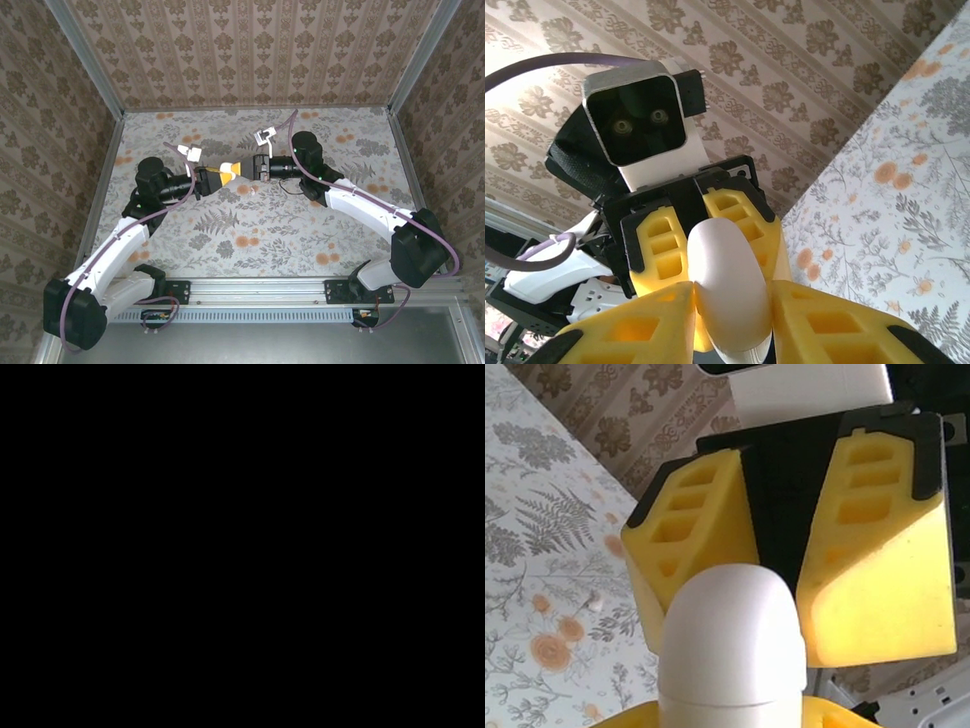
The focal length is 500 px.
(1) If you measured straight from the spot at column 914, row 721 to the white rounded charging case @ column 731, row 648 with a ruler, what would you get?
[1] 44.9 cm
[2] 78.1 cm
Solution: [1] 44.9 cm
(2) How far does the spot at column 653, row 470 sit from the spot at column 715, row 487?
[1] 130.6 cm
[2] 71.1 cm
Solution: [2] 71.1 cm
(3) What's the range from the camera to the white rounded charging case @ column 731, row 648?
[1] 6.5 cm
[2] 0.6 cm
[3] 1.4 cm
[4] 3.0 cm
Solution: [1] 6.5 cm
